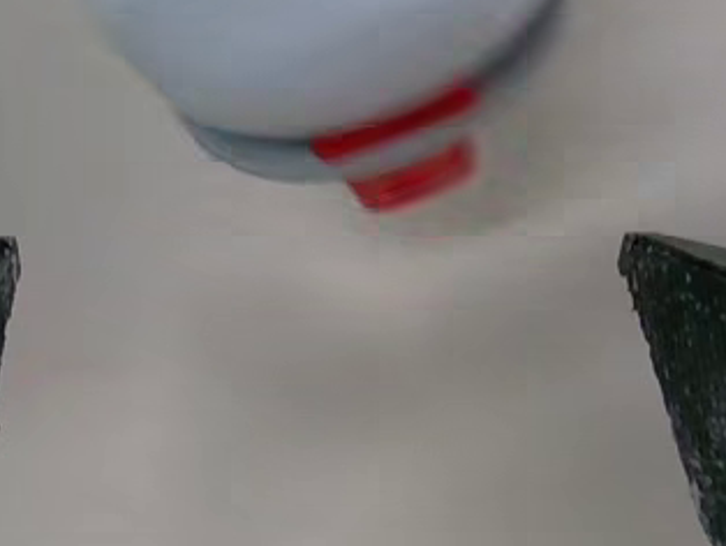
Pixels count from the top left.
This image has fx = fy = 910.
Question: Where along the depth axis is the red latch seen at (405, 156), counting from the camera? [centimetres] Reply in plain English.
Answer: The camera is 10.8 cm from the red latch seen at (405, 156).

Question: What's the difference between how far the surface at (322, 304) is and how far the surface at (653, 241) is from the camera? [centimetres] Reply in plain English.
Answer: 4.7 cm, approximately.

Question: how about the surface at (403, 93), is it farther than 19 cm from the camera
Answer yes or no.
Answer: No

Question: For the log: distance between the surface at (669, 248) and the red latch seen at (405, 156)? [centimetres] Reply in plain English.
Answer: Best guess: 3.0 cm.

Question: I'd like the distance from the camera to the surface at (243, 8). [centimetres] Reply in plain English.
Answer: The camera is 8.6 cm from the surface at (243, 8).

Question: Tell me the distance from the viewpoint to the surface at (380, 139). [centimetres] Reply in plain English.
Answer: It's roughly 10.5 cm from the lens.

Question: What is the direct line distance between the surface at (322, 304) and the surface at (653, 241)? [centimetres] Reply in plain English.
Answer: roughly 6.1 cm

